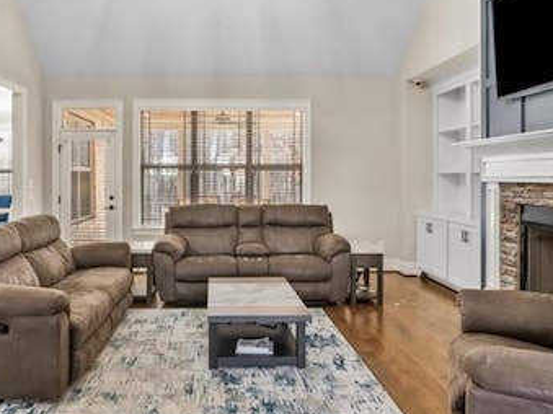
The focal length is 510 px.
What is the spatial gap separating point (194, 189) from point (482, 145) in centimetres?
381

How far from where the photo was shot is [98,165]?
6.72 metres

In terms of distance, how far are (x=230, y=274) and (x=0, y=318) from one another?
2531 millimetres

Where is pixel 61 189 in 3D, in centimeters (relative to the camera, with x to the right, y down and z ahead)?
(-287, -23, 652)

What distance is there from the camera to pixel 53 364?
9.01 feet

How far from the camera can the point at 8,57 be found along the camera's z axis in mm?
5227

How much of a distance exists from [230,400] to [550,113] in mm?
2841

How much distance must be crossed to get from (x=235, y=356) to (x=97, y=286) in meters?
1.23

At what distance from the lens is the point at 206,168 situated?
6.89 metres

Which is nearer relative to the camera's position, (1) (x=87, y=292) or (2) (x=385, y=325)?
(1) (x=87, y=292)

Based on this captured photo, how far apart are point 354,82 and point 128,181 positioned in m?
3.31

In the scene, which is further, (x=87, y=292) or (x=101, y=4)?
(x=101, y=4)

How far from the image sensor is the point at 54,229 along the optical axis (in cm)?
436

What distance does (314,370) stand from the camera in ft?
11.2

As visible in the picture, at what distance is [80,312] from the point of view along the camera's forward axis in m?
3.16

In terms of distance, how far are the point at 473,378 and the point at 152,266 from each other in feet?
11.6

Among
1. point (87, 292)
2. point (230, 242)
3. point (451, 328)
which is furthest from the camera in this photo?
point (230, 242)

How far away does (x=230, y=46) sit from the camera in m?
6.22

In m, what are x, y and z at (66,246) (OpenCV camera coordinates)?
(-1.89, 0.36, 4.43)

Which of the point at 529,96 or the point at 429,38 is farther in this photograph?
the point at 429,38

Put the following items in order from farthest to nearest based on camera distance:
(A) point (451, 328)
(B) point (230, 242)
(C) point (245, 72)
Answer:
(C) point (245, 72), (B) point (230, 242), (A) point (451, 328)

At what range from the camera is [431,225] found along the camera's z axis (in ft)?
20.7

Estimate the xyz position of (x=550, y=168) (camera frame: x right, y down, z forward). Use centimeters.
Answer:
(180, -27, 365)
